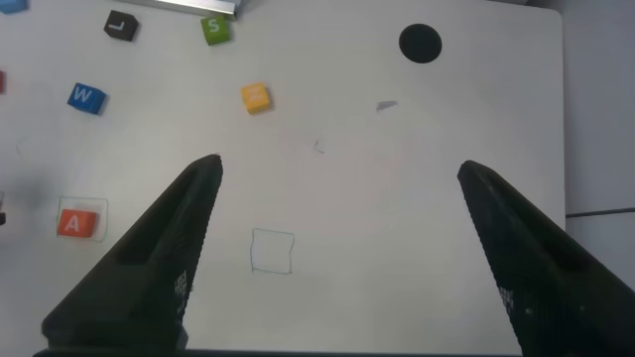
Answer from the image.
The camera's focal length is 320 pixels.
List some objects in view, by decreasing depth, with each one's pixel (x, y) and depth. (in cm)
1. green letter block: [215, 29], 40.7 cm
2. black letter block: [119, 25], 40.2 cm
3. yellow letter block: [256, 98], 39.5 cm
4. blue letter block: [85, 98], 38.6 cm
5. orange letter block: [76, 223], 36.2 cm

